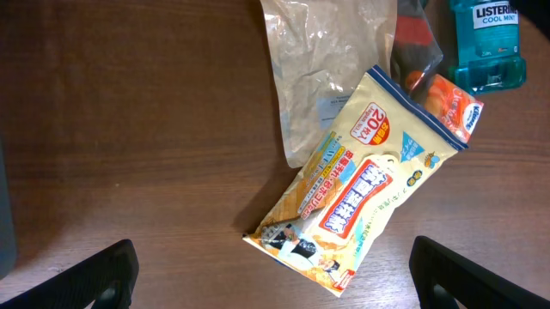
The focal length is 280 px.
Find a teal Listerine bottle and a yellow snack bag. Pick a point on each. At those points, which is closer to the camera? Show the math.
Teal Listerine bottle: at (491, 69), depth ≈ 31.1 cm
Yellow snack bag: at (387, 145), depth ≈ 27.4 cm
Depths: 27.4 < 31.1
Closer to the camera: yellow snack bag
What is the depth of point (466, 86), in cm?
32.2
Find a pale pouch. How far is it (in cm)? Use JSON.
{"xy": [329, 34], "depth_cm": 28.5}
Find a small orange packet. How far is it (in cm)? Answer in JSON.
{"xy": [455, 107], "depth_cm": 31.2}
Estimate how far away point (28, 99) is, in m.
0.266
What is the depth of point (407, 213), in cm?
34.5
